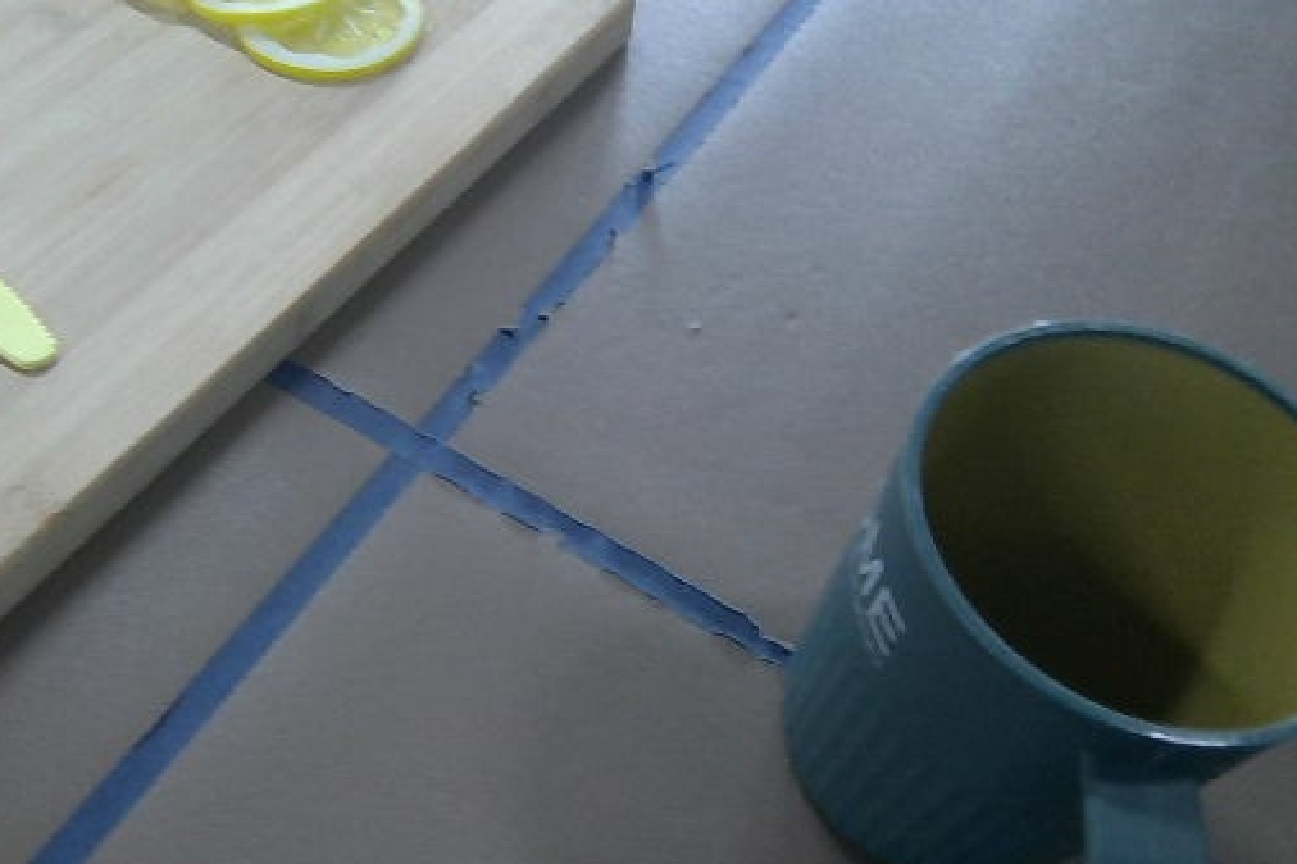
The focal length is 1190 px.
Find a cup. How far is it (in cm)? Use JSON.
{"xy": [1070, 719], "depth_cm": 18.2}
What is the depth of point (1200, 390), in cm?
22.0
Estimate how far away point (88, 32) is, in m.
0.374
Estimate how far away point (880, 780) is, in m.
0.236
